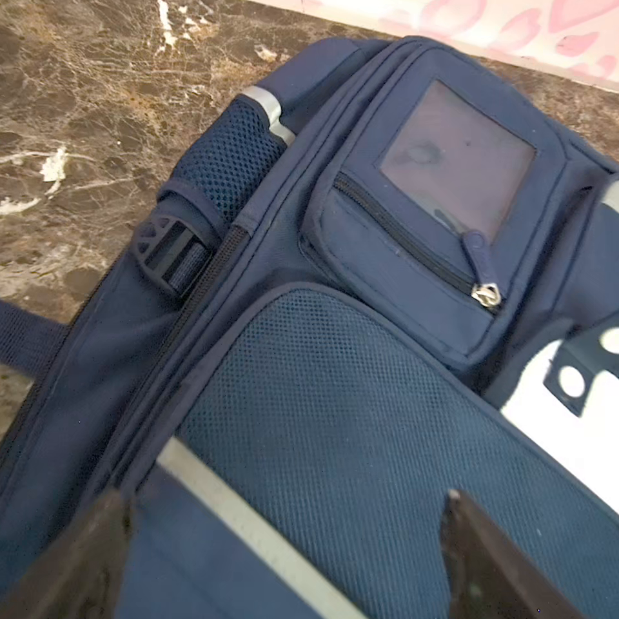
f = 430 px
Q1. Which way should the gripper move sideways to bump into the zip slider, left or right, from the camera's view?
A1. right

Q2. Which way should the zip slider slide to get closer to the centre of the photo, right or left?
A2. left

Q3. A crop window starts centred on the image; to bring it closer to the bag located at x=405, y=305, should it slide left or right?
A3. right

